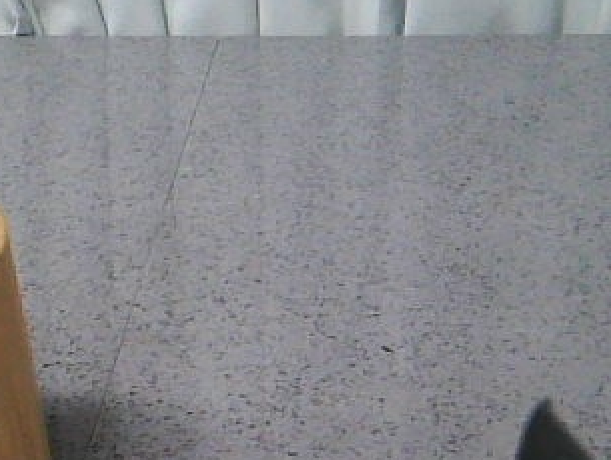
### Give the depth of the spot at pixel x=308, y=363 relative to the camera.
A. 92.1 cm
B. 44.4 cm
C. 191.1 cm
B. 44.4 cm

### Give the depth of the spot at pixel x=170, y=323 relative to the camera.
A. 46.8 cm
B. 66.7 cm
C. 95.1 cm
A. 46.8 cm

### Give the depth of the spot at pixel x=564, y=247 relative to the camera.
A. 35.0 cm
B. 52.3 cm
B. 52.3 cm

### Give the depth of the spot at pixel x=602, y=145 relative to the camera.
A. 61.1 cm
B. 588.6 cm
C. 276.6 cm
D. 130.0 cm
A. 61.1 cm

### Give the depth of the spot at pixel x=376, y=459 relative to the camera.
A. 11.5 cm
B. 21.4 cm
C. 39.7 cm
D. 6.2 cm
C. 39.7 cm

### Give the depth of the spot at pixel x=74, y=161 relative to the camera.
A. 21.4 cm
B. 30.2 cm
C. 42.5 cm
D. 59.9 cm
D. 59.9 cm

